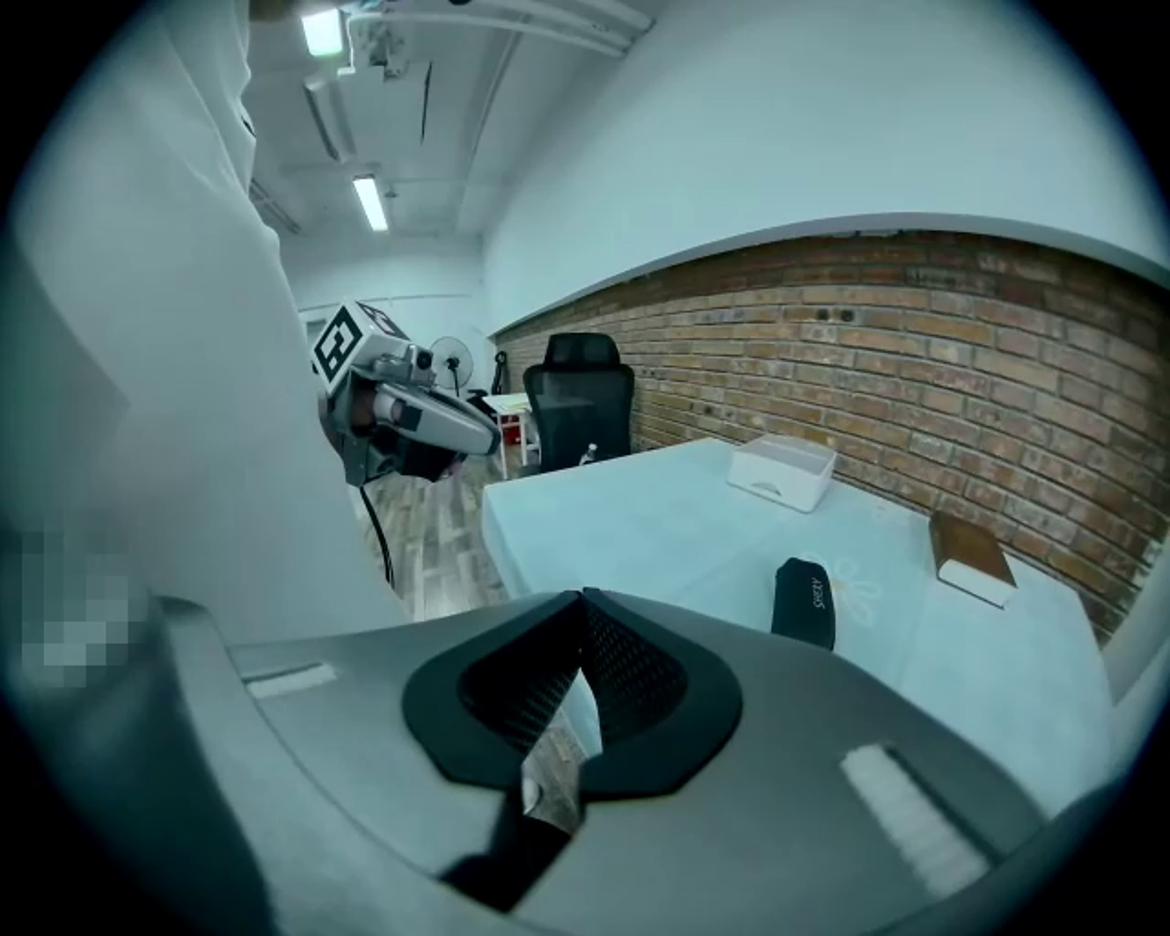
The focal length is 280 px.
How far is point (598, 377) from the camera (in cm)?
120.1
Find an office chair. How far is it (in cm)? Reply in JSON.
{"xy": [585, 412], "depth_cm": 121.1}
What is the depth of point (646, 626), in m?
0.083
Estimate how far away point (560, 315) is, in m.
1.960
